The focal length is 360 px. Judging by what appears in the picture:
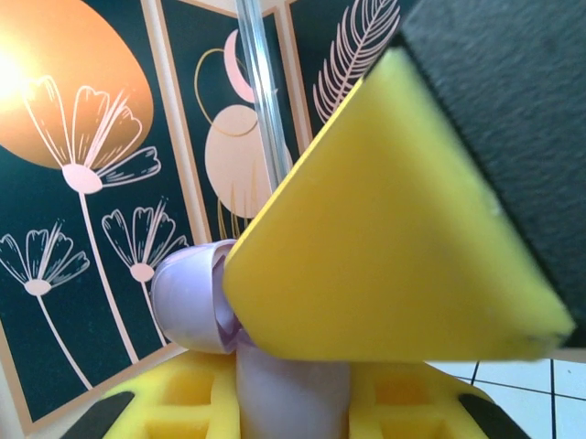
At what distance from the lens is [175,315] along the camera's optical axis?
2.43 inches

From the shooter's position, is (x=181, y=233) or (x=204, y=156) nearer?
(x=181, y=233)

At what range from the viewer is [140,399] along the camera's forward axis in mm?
62

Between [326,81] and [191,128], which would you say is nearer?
[191,128]

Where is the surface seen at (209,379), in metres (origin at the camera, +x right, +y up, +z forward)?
(-0.016, -0.030, 0.069)

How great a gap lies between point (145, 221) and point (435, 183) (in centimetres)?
62.5

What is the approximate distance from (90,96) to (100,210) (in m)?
0.17

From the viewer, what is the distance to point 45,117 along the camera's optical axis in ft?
1.62

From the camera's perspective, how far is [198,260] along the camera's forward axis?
6.4 centimetres

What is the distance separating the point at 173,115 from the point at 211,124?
93 millimetres

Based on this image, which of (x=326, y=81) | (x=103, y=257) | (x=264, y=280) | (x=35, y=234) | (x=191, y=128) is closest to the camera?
(x=264, y=280)

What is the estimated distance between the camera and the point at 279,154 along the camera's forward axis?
2.822ft

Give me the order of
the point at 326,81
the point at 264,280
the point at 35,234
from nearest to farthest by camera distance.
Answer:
the point at 264,280 < the point at 35,234 < the point at 326,81

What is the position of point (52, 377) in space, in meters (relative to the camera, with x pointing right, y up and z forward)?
(-0.318, -0.208, 0.477)

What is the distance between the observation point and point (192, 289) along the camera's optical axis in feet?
0.20

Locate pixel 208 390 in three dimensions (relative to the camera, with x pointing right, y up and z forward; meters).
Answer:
(-0.016, -0.033, 0.070)

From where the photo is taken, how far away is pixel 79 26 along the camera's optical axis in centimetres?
53.7

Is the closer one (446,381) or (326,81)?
(446,381)

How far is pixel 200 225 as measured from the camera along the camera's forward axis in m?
0.70

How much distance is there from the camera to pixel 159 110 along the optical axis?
0.64 m

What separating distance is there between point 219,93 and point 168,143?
0.598 ft

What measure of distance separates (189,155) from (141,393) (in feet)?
2.17

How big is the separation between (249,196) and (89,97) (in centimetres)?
36.7
